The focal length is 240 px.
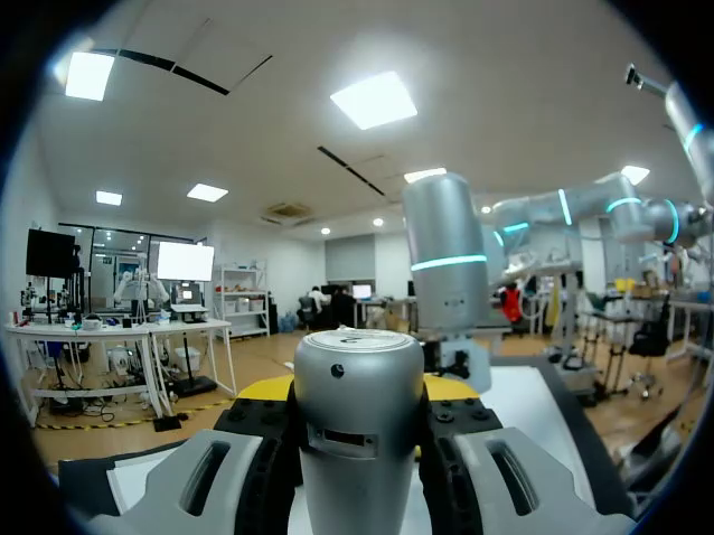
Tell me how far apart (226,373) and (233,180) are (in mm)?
2649

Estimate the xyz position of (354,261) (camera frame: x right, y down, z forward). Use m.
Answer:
(-0.067, -0.148, 5.722)

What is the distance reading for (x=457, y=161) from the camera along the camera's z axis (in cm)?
270.6

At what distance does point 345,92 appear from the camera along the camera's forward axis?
5.050 ft

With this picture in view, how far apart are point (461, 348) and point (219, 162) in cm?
325.2

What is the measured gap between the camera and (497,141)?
6.930 feet

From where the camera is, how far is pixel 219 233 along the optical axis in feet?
14.74

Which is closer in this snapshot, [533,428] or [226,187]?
[533,428]

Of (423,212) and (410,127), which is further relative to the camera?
(410,127)

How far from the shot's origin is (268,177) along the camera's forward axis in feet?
10.09

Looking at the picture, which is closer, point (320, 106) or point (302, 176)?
point (320, 106)

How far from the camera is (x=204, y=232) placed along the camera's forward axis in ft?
15.00

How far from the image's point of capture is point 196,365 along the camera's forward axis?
2.17m

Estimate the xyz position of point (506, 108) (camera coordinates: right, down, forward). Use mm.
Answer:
(1402, -1542, 1536)

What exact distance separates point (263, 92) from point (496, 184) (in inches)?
135.32

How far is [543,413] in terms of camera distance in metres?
0.30

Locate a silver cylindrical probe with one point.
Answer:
[359,442]

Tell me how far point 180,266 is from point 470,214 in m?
2.41
